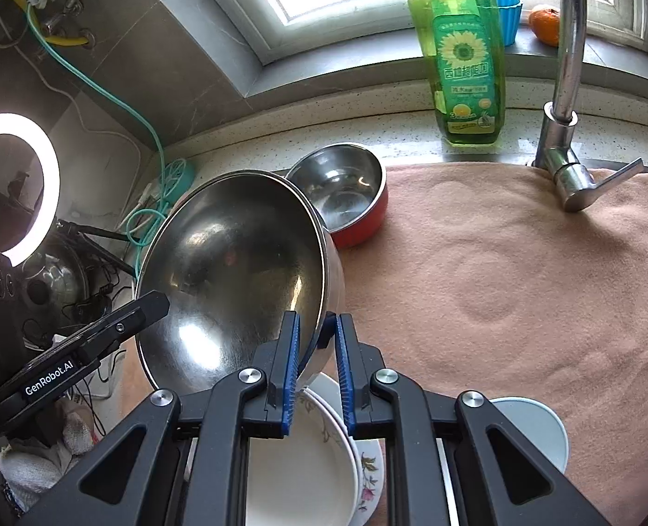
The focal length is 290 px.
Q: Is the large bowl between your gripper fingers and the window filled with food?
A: No, the large bowl is empty.
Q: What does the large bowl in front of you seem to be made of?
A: Shiny metal
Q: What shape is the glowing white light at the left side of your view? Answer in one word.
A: Ring
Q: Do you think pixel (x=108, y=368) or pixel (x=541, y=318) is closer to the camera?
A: Pixel (x=541, y=318)
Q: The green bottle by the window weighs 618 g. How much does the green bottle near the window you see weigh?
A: 618 g
